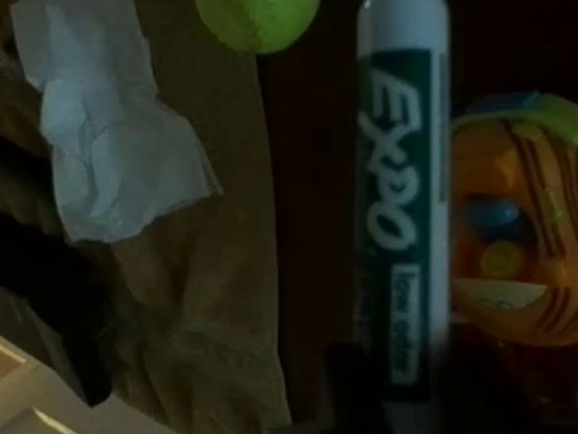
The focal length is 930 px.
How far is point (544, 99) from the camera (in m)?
0.395
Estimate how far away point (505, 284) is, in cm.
40.1
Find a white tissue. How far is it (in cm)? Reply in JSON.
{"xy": [131, 167], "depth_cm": 58.4}
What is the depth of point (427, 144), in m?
0.167
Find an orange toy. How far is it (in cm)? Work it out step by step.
Pixel: (552, 255)
Opposite edges: (551, 95), (551, 345)
Apparent size = 345 − 95 = 250 px
Real size ≈ 11.1 cm
Distance = focal length × real size ÷ apparent size = 930 × 11.1 ÷ 250 = 41.3 cm
